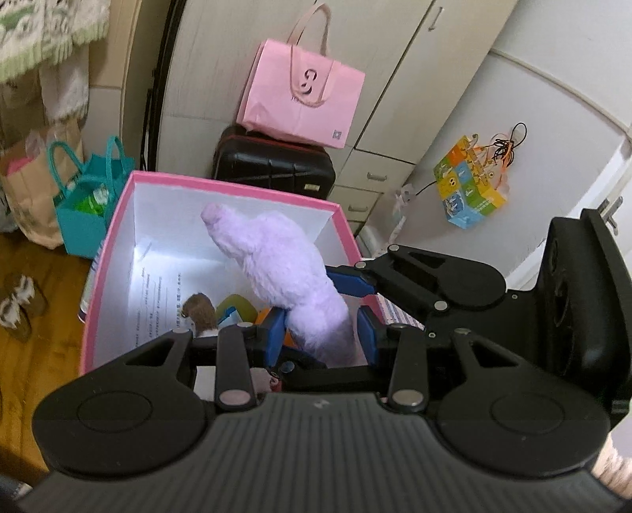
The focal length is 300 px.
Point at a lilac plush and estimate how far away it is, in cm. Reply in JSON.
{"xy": [284, 268], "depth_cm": 13.5}
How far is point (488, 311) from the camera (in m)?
0.136
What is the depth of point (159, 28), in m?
0.719
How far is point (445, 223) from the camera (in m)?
1.090
